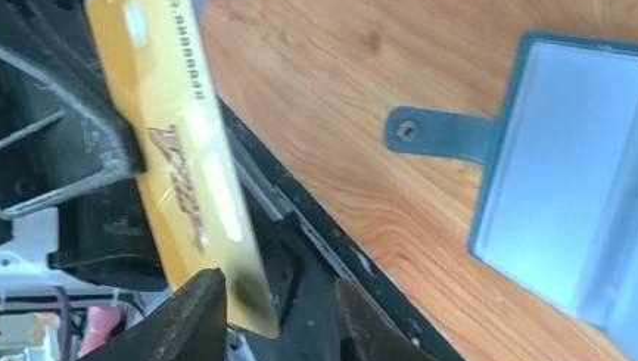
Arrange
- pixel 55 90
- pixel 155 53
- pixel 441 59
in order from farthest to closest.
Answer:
pixel 441 59 > pixel 55 90 > pixel 155 53

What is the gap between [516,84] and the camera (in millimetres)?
273

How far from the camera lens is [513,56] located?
0.948ft

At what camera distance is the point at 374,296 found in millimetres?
389

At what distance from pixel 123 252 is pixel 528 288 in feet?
0.926

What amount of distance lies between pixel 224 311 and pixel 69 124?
0.081m

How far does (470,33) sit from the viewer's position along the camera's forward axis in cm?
31.5

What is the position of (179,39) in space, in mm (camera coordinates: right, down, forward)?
(-30, -30, 134)

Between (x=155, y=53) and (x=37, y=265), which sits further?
(x=37, y=265)

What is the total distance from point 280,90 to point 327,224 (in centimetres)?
12.8

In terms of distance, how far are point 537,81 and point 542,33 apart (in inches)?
0.87

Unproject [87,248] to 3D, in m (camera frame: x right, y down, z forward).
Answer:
(-0.162, 0.048, 0.437)

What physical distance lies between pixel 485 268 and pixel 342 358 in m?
0.215

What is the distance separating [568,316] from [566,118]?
7.8 cm

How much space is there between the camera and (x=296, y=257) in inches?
17.89

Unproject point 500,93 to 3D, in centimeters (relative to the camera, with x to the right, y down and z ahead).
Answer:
(8.3, -4.0, 29.5)

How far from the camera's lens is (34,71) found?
0.591ft

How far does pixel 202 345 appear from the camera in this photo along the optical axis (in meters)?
0.109

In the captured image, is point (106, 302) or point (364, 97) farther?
point (106, 302)

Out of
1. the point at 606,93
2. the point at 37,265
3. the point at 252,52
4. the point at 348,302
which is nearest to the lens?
the point at 348,302

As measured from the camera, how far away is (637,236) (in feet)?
0.719

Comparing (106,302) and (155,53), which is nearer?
(155,53)

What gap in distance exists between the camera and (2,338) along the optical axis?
4.603 ft
